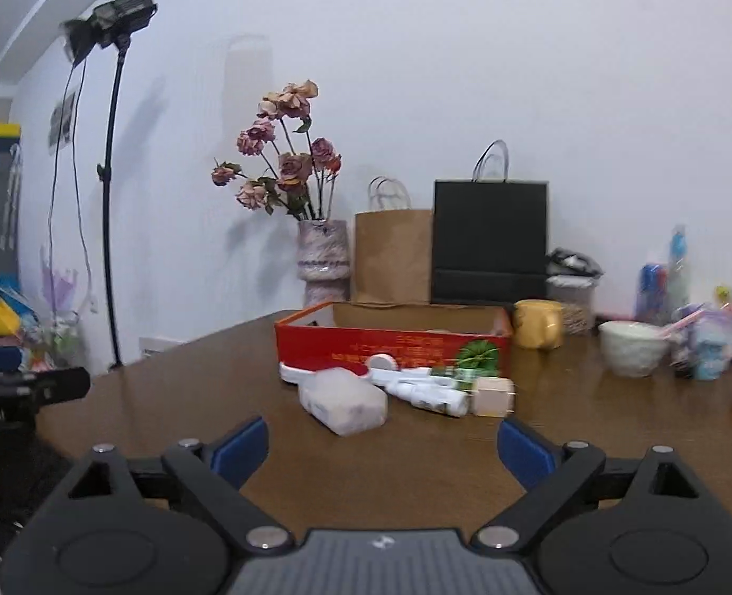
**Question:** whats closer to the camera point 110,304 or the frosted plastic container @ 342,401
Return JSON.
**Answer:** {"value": "frosted plastic container @ 342,401"}

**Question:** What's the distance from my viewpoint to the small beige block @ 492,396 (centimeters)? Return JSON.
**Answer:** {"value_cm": 40.4}

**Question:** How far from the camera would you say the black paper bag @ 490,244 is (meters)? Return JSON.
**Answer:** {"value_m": 0.807}

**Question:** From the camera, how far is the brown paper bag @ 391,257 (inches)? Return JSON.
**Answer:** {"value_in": 37.0}

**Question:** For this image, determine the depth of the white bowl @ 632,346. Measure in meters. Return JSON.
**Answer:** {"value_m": 0.481}

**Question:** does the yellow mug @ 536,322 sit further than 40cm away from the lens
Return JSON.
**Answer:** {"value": true}

